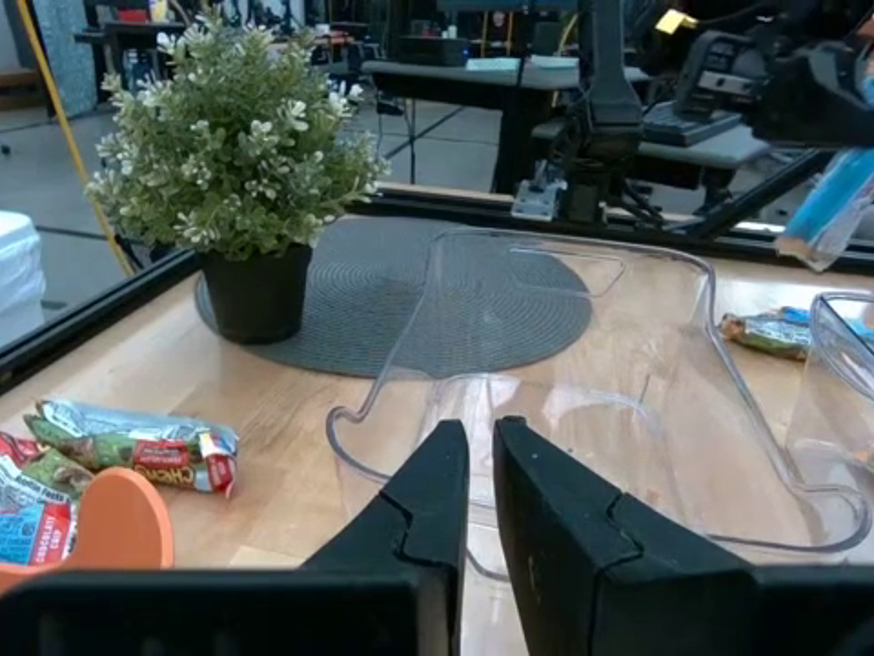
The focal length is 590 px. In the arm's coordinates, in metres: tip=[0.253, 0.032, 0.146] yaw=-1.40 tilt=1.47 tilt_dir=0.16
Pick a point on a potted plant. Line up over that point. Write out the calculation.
Potted plant: at (239, 166)
Spot straight below the gripper: below the picture
Offset right in the picture ≈ -0.122 m
Offset up in the picture ≈ 0.283 m
Picture right, in the arm's axes = (cos(yaw), sin(yaw)) = (cos(-1.40), sin(-1.40)) = (0.170, -0.985)
Picture up, in the arm's axes = (-sin(yaw), cos(yaw)) = (0.985, 0.170)
Move = offset right · picture right + offset up · picture up = -0.122 · (0.170, -0.985) + 0.283 · (0.985, 0.170) = (0.258, 0.168) m
Goal = tip + move = (0.253, 0.032) + (0.258, 0.168) = (0.511, 0.200) m
Length of the move = √(0.258² + 0.168²) = 0.308 m
Lined up before the move (within 0.02 m)? 0.308 ≥ 0.02, so no
